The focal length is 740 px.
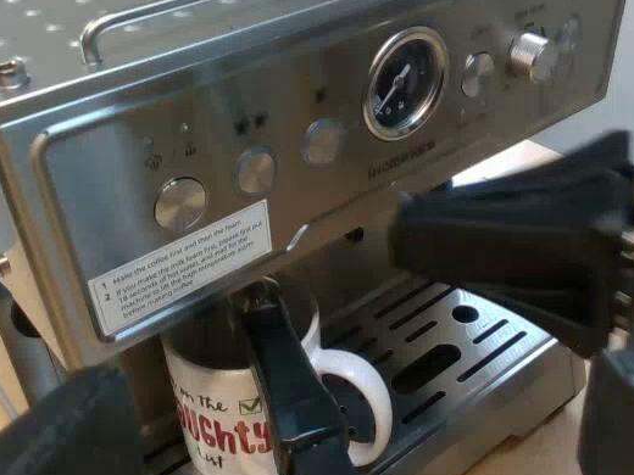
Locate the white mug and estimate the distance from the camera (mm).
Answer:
(226, 425), 370 mm

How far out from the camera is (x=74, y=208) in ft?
0.721

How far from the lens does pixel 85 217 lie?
223mm

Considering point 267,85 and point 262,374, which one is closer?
point 267,85

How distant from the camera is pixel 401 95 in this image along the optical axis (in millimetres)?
292

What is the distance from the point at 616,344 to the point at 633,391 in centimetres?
10.3

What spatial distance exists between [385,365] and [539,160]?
15.35 inches

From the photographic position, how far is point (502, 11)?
0.308 metres

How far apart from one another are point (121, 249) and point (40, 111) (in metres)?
0.053

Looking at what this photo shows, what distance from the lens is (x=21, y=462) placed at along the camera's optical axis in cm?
8.6

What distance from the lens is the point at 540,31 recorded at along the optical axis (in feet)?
1.081

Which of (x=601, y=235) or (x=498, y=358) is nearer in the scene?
(x=601, y=235)

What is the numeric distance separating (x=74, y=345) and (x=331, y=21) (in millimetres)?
137

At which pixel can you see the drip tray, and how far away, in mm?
(476, 352), 480 mm

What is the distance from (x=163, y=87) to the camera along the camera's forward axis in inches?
8.61

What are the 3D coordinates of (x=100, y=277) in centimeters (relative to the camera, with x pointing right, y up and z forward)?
(-6.9, -1.3, 23.8)

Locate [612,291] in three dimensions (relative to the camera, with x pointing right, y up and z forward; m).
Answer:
(0.080, -0.015, 0.199)

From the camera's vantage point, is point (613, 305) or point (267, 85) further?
point (267, 85)

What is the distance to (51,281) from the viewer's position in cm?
23.0
